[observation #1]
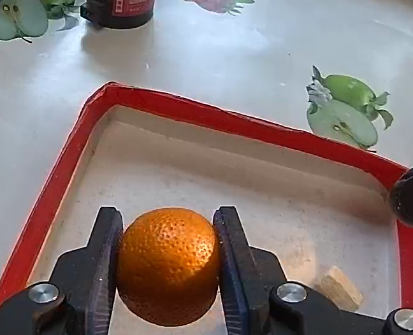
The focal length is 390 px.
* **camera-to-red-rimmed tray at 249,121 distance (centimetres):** 23
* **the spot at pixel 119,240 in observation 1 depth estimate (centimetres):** 11
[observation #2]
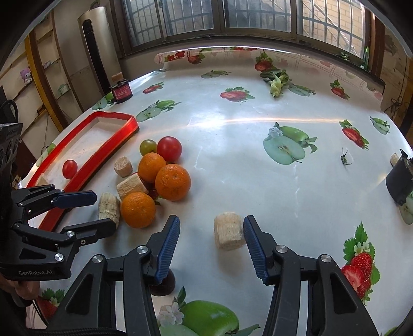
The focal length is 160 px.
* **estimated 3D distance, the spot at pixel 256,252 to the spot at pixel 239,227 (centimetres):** 4
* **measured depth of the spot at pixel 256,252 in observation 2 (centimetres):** 9
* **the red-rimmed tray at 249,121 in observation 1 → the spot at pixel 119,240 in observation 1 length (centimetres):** 13
